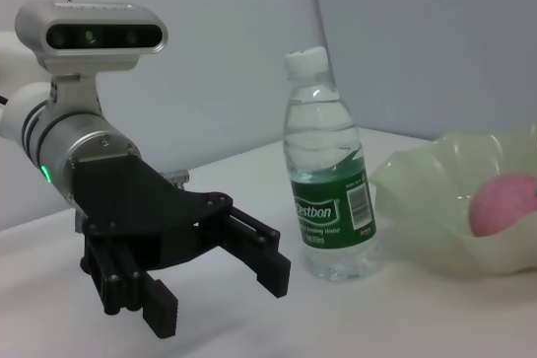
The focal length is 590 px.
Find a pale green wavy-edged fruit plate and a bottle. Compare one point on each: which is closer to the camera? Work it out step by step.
Pale green wavy-edged fruit plate: pixel (427, 185), depth ≈ 52.6 cm
Bottle: pixel (321, 141), depth ≈ 43.8 cm
Compare the depths: 43.8 < 52.6
Closer to the camera: bottle
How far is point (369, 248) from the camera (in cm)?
45.7
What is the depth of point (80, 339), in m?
0.46
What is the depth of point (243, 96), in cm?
90.6
